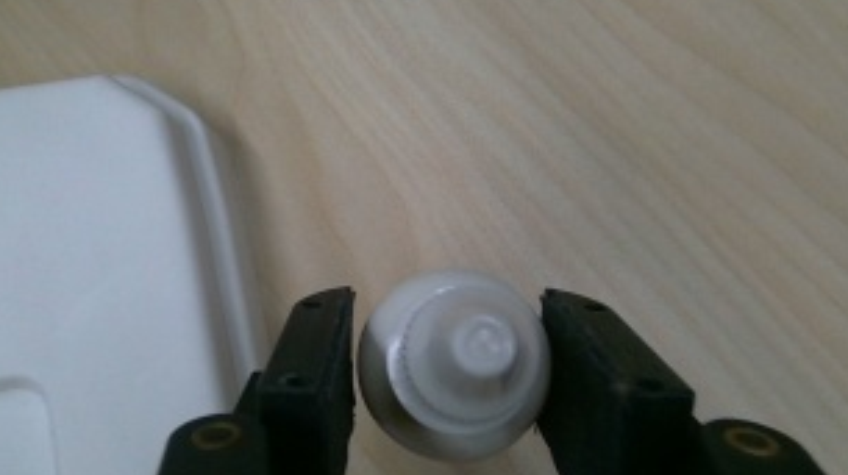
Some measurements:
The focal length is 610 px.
the white bottle at 454,351_width:
2.8 cm.
range to the white bottle at 454,351:
8.4 cm.
